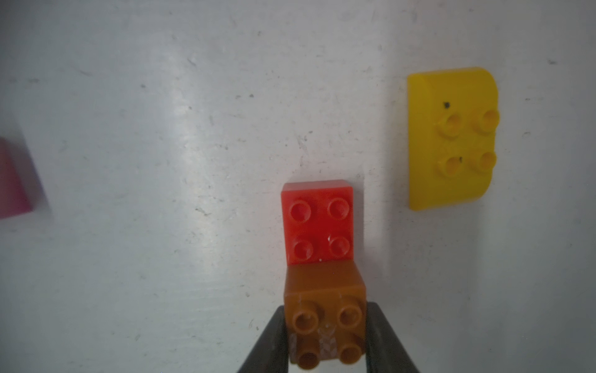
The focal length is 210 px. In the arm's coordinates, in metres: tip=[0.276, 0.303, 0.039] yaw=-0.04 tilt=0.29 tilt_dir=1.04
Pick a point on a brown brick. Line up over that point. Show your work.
Brown brick: at (323, 291)
Going straight down, the gripper lands at: (318, 313)
Gap right in the picture: about -0.001 m
Gap up in the picture: about 0.019 m
Picture right, in the arm's axes = (cos(yaw), sin(yaw)) = (cos(-0.04), sin(-0.04)) = (0.999, -0.040)
Picture up, in the arm's axes = (-sin(yaw), cos(yaw)) = (0.040, 0.999)
Move = gap right * picture right + gap up * picture up = -0.001 * (0.999, -0.040) + 0.019 * (0.040, 0.999) = (0.000, 0.019) m
New position = tip + move = (0.276, 0.303) + (0.000, 0.019) = (0.276, 0.322) m
Length of the move = sqrt(0.000^2 + 0.019^2) = 0.019 m
Lined up before the move (within 0.02 m)? 0.019 < 0.02, so yes
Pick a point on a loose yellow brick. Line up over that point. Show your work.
Loose yellow brick: at (452, 139)
Going straight down, the gripper lands at: (318, 313)
Gap right in the picture: about 0.058 m
Gap up in the picture: about 0.072 m
Picture right, in the arm's axes = (cos(yaw), sin(yaw)) = (cos(-0.04), sin(-0.04)) = (0.999, -0.040)
Picture up, in the arm's axes = (-sin(yaw), cos(yaw)) = (0.040, 0.999)
Move = gap right * picture right + gap up * picture up = 0.058 * (0.999, -0.040) + 0.072 * (0.040, 0.999) = (0.061, 0.070) m
New position = tip + move = (0.276, 0.303) + (0.061, 0.070) = (0.337, 0.373) m
Length of the move = sqrt(0.061^2 + 0.070^2) = 0.093 m
Lined up before the move (within 0.02 m)? 0.093 >= 0.02, so no
